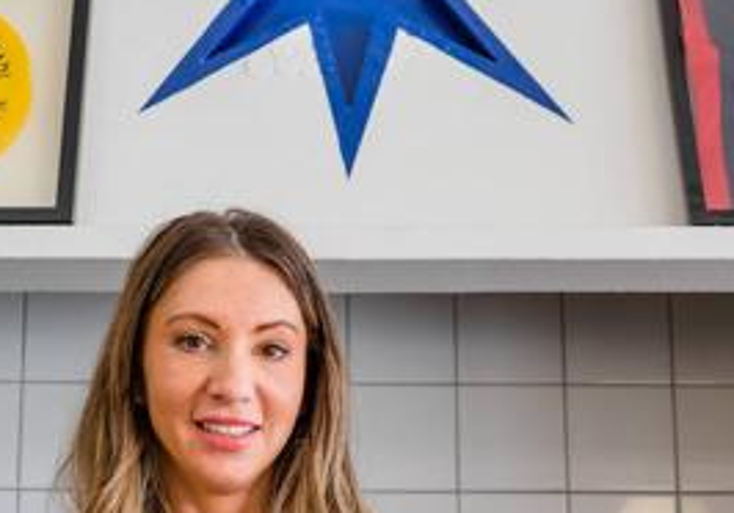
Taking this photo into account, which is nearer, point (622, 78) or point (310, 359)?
point (310, 359)

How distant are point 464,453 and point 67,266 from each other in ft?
3.05

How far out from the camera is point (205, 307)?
155 centimetres

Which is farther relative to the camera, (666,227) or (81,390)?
(81,390)

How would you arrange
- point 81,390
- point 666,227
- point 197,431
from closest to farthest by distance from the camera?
point 197,431, point 666,227, point 81,390

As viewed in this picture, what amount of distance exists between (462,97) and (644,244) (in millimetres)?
361

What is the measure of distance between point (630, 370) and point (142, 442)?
168 cm

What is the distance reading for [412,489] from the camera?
3.08 m

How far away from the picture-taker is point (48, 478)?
305 centimetres

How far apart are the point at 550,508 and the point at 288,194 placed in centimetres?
90

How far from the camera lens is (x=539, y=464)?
3.09 meters

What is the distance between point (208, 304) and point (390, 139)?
1057 millimetres

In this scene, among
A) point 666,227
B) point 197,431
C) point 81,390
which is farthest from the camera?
point 81,390

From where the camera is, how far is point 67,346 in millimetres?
3122

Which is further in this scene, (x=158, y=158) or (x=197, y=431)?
(x=158, y=158)

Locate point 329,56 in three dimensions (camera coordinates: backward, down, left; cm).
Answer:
(-263, -30, 6)

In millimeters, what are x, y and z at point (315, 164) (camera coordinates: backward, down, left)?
(-2546, -136, 76)

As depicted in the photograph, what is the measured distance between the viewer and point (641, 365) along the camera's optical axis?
3.15 metres

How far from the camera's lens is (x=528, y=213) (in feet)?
8.26

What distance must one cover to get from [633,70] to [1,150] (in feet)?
3.14

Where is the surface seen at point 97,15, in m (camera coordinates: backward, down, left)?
(-2.65, -0.37, 0.41)

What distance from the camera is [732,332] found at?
3181 mm

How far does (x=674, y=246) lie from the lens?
247 centimetres
